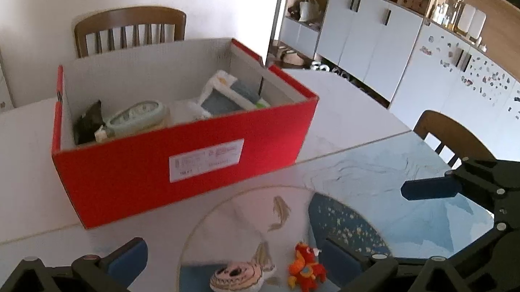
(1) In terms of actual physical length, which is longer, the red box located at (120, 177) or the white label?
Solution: The red box.
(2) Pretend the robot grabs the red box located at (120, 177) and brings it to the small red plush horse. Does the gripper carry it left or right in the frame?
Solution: Right.
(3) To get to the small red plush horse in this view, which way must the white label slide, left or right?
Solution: Right.
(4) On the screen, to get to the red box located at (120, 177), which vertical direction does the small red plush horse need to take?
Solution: Up.
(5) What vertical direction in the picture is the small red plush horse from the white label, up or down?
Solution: Down.
